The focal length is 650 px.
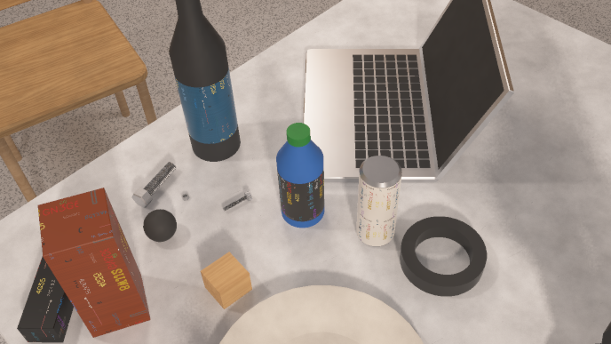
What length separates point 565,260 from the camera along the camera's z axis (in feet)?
2.81

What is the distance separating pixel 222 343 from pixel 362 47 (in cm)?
61.8

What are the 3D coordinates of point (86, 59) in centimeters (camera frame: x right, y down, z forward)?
(-58.7, -30.2, 175.8)

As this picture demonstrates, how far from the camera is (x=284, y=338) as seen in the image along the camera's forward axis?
0.79 m

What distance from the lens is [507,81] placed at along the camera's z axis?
82.6cm

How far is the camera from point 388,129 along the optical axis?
1012 millimetres

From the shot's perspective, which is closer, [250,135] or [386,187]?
[386,187]

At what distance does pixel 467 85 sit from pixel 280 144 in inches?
11.71

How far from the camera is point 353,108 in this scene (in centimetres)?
104.8

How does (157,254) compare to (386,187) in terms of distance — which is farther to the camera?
(157,254)

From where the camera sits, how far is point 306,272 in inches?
33.84

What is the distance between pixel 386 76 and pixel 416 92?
0.06 meters

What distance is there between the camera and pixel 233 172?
3.220ft

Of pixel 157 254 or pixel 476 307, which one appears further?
pixel 157 254

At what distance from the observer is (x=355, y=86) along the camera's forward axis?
108.0 centimetres

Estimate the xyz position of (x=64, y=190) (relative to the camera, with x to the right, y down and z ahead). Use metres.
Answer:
(-0.358, 0.028, 0.968)

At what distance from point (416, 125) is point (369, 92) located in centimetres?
10.6

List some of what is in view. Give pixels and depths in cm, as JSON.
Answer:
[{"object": "ball", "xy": [160, 225], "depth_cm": 86.9}, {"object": "can", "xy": [377, 200], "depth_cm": 80.2}, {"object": "box", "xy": [93, 261], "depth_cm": 70.2}, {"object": "bottle", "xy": [300, 178], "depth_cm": 82.7}]
